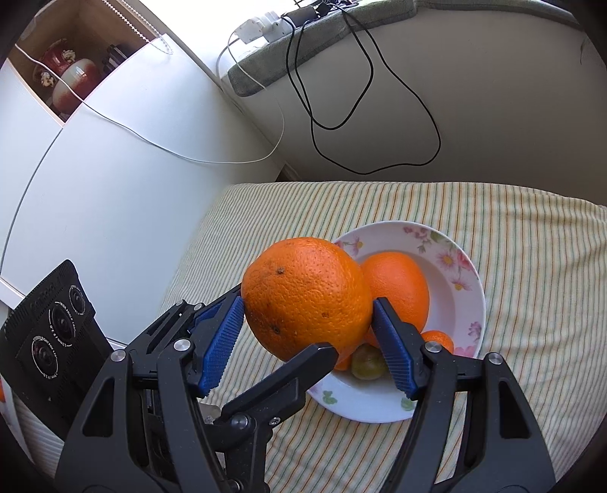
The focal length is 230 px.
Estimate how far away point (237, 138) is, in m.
0.514
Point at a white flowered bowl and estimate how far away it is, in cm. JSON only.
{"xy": [456, 314], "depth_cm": 14.8}
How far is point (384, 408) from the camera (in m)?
0.134
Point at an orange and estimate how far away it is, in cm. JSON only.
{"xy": [304, 291], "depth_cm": 9.8}
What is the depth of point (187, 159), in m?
0.430
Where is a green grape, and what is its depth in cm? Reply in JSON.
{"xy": [370, 365], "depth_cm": 15.4}
